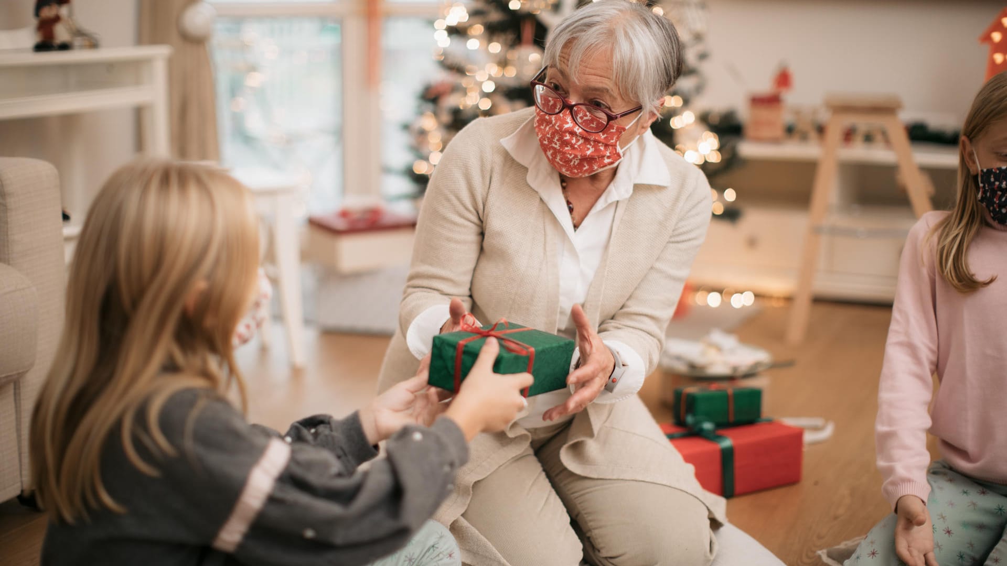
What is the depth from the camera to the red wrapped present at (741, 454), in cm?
187.8
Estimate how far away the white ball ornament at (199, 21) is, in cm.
353.5
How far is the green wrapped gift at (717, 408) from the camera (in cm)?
193.6
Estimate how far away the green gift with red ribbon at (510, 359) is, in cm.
119.0
